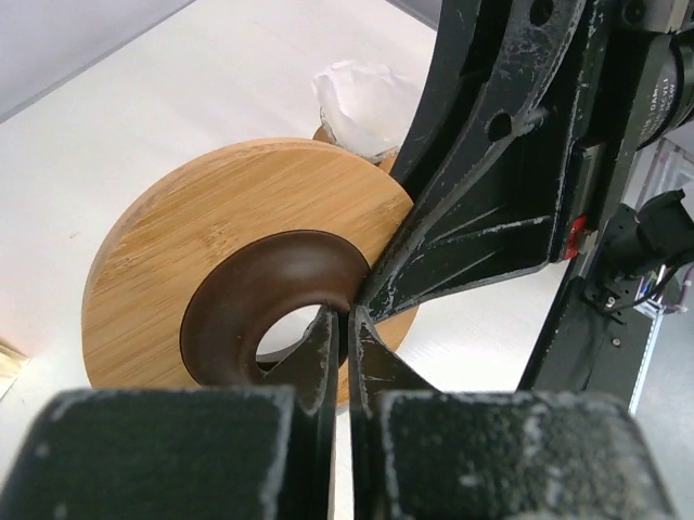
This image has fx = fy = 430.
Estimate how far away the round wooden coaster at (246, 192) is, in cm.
12.9
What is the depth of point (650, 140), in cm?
17.0
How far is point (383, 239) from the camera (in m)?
0.152
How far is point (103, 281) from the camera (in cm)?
11.7
